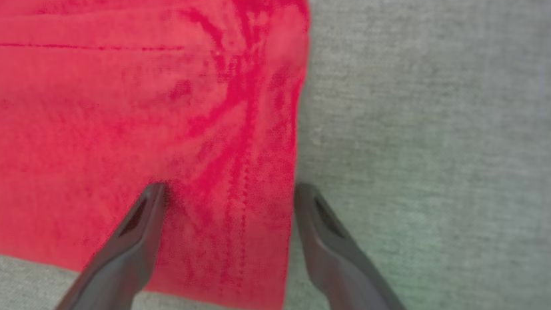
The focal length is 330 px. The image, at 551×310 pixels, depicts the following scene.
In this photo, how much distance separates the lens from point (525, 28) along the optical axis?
100 mm

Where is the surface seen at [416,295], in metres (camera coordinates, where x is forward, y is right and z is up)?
(0.100, 0.041, -0.041)

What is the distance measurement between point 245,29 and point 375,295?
0.08 metres

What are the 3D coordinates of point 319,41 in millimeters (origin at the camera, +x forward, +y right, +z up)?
(100, 12, 33)

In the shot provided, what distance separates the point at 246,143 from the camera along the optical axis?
9.8 cm

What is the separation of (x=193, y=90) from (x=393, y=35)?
0.06 m

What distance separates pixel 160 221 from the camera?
3.62 inches

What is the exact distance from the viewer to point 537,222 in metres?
0.10

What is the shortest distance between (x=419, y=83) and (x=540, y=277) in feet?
0.21

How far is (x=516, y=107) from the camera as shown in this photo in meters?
0.10

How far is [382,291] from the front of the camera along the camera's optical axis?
7.2 cm

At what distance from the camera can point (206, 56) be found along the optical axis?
97mm

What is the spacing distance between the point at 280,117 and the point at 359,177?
0.095ft

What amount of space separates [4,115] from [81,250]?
0.178 feet

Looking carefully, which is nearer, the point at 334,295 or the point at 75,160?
the point at 334,295

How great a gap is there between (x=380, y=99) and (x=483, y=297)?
65mm

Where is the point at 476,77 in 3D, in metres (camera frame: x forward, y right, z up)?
(0.100, 0.055, 0.021)

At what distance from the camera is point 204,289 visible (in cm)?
10.1

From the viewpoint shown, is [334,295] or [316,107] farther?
[316,107]

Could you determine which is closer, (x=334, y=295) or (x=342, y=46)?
(x=334, y=295)

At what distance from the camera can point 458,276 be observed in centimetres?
10.0
